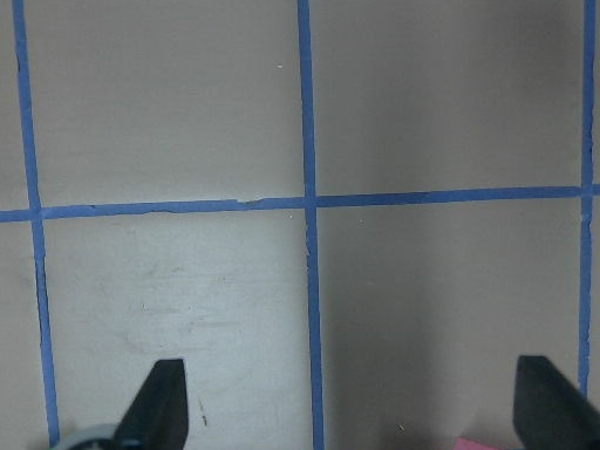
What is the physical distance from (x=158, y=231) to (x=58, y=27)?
18.9cm

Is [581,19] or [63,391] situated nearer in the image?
[581,19]

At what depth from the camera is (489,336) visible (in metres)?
0.48

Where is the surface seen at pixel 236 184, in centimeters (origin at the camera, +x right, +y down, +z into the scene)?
(-5.5, -3.5, 47.2)

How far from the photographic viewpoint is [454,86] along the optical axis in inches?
18.20

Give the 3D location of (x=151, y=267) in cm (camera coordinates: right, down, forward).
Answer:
(-12.9, 3.7, 47.9)

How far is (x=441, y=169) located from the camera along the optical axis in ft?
1.53

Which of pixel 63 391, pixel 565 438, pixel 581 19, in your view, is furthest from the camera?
pixel 63 391

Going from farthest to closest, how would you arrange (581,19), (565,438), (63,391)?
(63,391)
(581,19)
(565,438)

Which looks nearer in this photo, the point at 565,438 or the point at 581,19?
the point at 565,438

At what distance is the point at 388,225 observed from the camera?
472 millimetres

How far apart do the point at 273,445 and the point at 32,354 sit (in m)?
0.23

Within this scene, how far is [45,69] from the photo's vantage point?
18.38 inches

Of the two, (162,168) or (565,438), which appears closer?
(565,438)

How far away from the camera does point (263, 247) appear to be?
1.561ft

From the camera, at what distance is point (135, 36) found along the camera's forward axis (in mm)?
464

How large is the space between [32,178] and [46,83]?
0.08m

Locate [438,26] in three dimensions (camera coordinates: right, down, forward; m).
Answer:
(0.116, -0.166, 0.459)

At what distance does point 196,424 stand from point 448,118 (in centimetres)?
34.8

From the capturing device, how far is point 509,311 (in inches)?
18.74

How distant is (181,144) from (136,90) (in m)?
0.06

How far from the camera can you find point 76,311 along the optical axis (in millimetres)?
483

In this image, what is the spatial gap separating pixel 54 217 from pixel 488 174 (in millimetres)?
375
